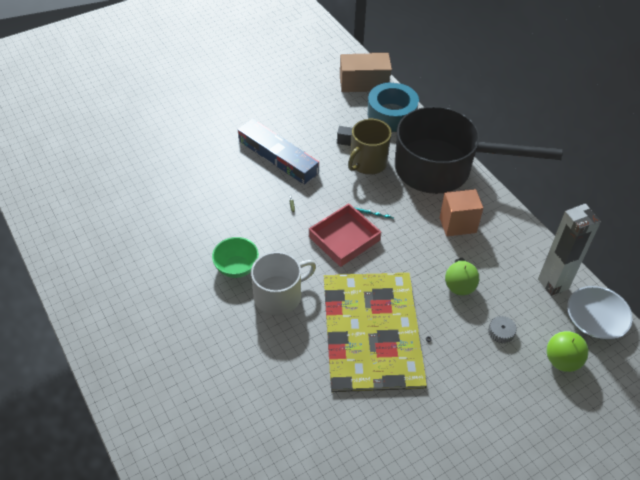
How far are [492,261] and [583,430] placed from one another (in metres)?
0.37

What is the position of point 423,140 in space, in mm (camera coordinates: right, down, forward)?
(231, -222, 1680)

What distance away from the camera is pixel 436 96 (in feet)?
10.47

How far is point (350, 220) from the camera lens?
1.53 m

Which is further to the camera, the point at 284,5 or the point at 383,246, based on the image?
the point at 284,5

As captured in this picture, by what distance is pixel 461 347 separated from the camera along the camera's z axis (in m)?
1.35

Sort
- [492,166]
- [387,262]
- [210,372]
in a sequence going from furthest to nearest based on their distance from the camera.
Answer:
[492,166] → [387,262] → [210,372]

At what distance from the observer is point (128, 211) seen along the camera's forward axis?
5.059 feet

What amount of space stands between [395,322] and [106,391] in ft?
1.71

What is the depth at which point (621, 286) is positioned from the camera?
258.2cm

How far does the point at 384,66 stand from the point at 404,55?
66.48 inches

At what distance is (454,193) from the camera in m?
1.48

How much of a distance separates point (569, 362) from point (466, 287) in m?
0.22

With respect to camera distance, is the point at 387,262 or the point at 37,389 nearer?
the point at 387,262

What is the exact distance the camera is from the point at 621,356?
52.90 inches

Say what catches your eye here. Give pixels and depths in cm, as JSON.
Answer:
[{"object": "mug", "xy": [369, 154], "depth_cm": 157.0}]

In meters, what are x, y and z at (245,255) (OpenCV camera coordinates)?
(-0.145, 0.030, 1.465)

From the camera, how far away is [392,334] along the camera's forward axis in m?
1.35
